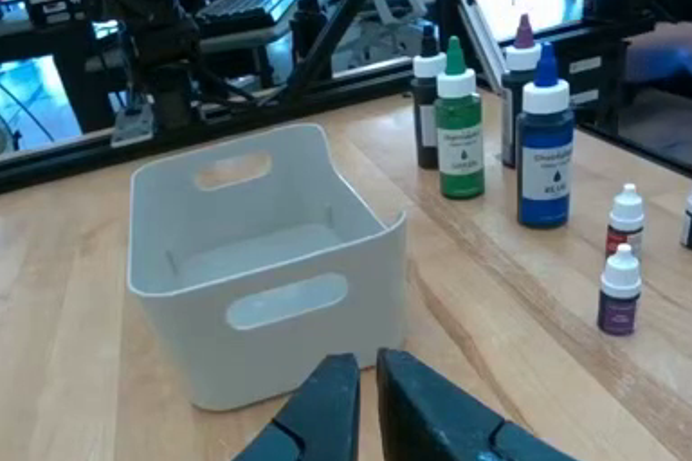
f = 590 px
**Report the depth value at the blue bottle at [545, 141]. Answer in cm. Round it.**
approx. 38 cm

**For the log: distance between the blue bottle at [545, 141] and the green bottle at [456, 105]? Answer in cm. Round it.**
approx. 8 cm

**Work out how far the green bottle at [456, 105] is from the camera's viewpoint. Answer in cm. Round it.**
approx. 43 cm

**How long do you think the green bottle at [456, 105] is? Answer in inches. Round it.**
approx. 5 in

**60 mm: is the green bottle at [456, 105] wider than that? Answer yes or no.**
no

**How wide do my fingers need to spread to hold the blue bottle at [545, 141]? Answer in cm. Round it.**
approx. 3 cm

